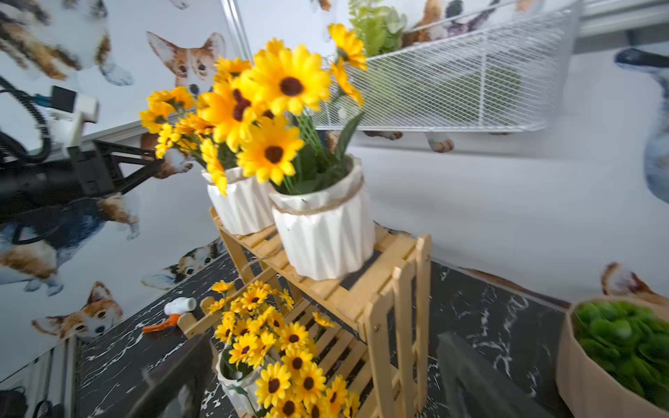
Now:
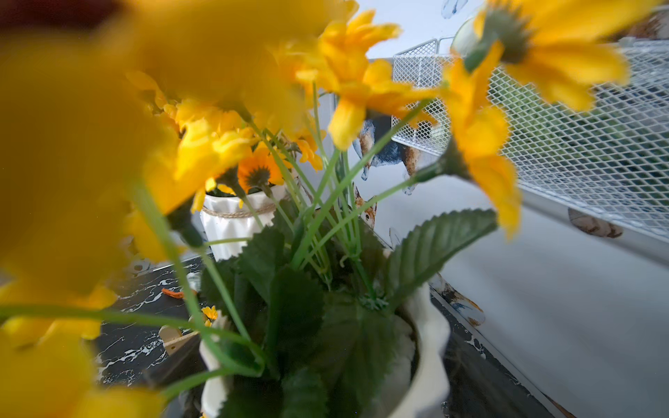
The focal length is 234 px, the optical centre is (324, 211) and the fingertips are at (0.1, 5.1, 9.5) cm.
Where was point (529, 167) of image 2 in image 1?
[396, 117]
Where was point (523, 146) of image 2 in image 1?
[389, 107]
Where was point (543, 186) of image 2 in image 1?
[407, 125]
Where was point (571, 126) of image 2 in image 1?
[404, 90]
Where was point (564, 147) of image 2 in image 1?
[406, 101]
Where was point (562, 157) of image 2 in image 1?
[407, 107]
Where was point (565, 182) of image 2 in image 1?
[414, 119]
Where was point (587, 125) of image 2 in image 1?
[410, 89]
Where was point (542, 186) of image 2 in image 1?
[407, 125]
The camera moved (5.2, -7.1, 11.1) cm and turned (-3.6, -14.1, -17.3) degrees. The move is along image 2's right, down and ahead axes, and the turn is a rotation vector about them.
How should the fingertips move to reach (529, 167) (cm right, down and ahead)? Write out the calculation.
In image 1: (396, 117)
Lens distortion: small, but non-square pixels can throw off triangulation
Depth by eye ~ 21.9 cm
Right of the camera ~ 19.3 cm
Down from the camera ~ -3.9 cm
Offset = (right, down, depth) - fingertips = (19.3, -3.9, 21.9) - (0.1, 5.1, 9.5) = (19.2, -9.0, 12.4) cm
Between the fingers? no
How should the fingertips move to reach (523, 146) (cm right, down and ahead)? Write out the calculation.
In image 1: (389, 107)
Lens distortion: small, but non-square pixels can throw off triangulation
Depth by eye ~ 21.7 cm
Right of the camera ~ 18.5 cm
Down from the camera ~ -5.6 cm
Offset = (right, down, depth) - fingertips = (18.5, -5.6, 21.7) - (0.1, 5.1, 9.5) = (18.4, -10.7, 12.2) cm
Between the fingers? no
